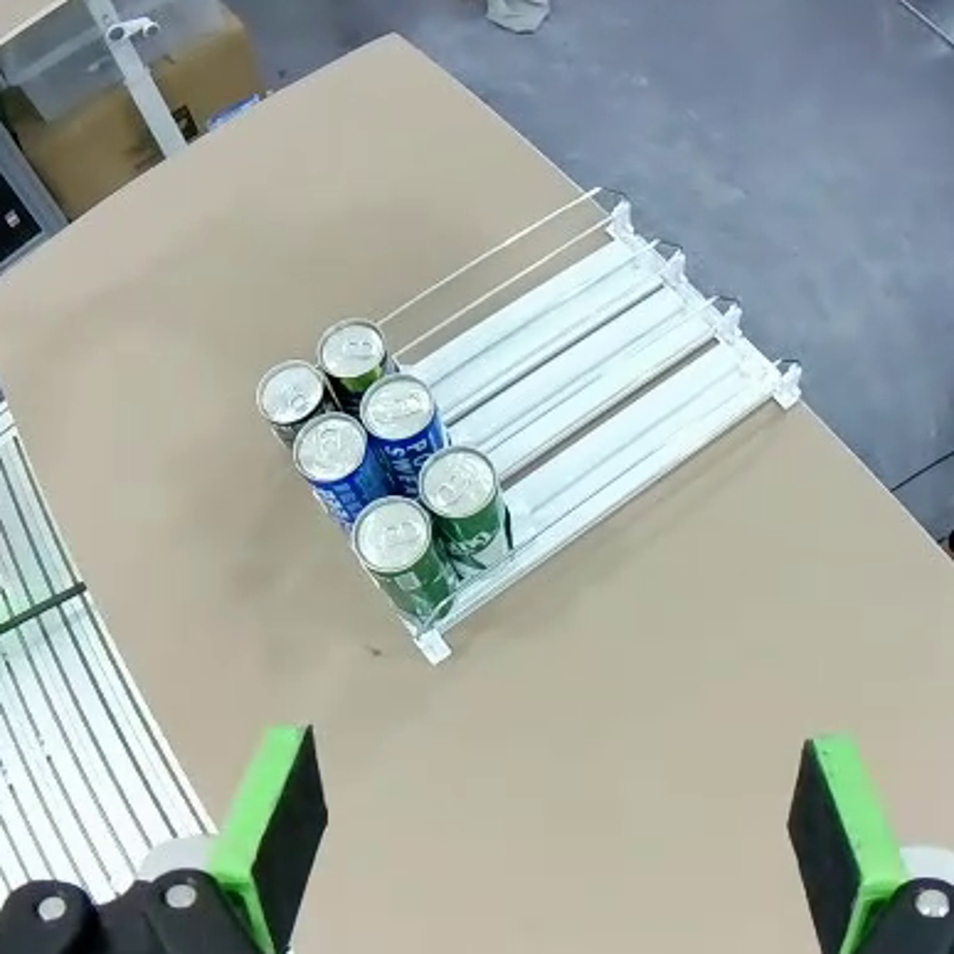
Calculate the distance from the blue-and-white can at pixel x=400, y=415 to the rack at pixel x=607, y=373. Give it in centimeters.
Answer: 22.5 centimeters.
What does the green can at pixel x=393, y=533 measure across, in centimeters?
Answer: 4.4 centimeters.
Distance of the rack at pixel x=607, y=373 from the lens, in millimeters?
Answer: 751 millimeters.
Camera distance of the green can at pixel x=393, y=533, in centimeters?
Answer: 56.0 centimeters.
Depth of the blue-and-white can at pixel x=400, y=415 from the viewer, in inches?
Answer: 23.3 inches.
